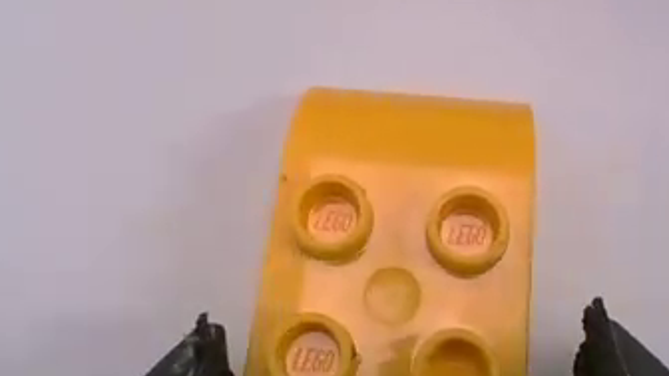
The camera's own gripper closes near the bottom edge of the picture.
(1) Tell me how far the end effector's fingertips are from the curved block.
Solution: 1.3 centimetres
